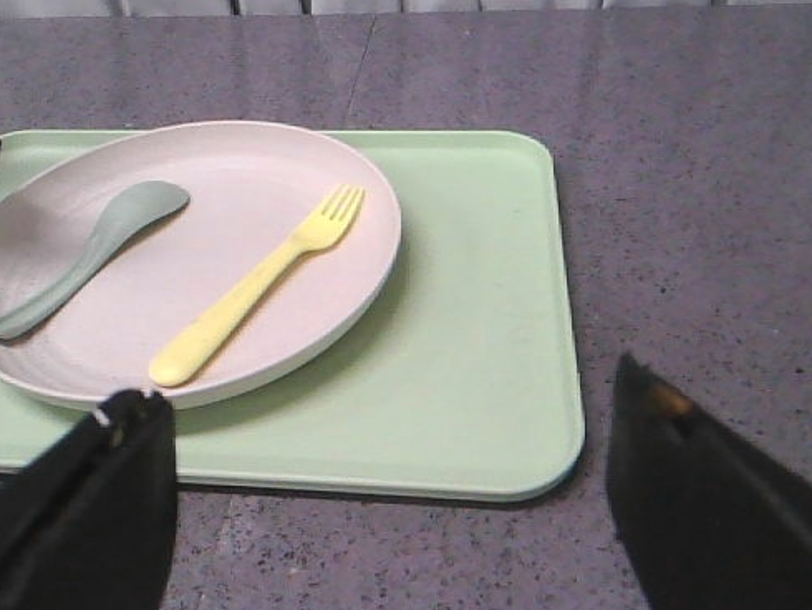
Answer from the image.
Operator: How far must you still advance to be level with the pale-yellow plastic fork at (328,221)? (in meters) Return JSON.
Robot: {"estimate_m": 0.324}
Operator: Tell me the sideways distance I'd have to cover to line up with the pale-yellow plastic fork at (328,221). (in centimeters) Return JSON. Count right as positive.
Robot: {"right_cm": -2.8}
